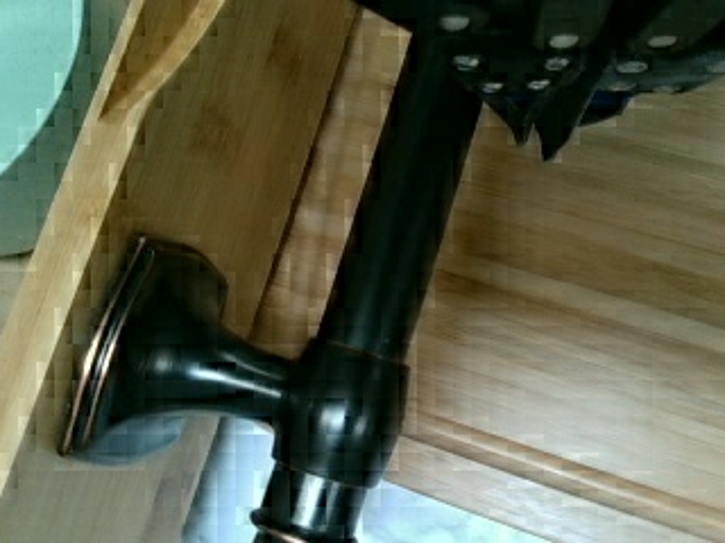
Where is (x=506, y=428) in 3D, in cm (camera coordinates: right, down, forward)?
(4.6, 5.0, 22.1)

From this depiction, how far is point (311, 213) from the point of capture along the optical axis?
0.241m

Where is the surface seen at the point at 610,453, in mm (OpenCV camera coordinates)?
(77, 57, 214)

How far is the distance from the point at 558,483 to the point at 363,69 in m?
0.153

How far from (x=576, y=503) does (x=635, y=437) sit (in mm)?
27

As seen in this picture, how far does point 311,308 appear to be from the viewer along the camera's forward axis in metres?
0.236

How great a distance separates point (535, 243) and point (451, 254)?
0.028m

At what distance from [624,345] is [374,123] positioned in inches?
4.39

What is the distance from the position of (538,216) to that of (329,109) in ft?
0.268

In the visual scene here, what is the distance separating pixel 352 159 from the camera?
0.794 feet

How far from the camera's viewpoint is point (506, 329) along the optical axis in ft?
0.739

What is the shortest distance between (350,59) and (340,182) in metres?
0.045

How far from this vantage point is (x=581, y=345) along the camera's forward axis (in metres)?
0.220

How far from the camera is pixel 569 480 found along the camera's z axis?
0.706ft

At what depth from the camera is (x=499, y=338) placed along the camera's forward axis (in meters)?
0.225

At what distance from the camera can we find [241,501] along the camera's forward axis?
8.83 inches

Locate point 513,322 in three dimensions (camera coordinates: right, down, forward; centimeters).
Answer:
(4.9, 1.7, 22.5)

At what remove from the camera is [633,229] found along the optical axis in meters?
0.223
